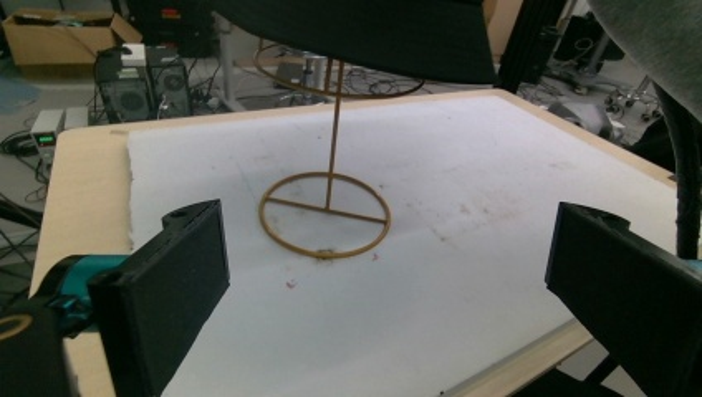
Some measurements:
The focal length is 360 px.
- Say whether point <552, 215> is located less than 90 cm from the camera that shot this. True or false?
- True.
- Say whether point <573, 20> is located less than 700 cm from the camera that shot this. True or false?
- True.
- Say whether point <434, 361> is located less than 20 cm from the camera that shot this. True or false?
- False.
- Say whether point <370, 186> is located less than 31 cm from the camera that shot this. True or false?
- False.
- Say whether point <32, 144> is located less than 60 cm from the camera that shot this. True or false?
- False.
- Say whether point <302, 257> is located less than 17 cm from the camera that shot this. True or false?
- False.
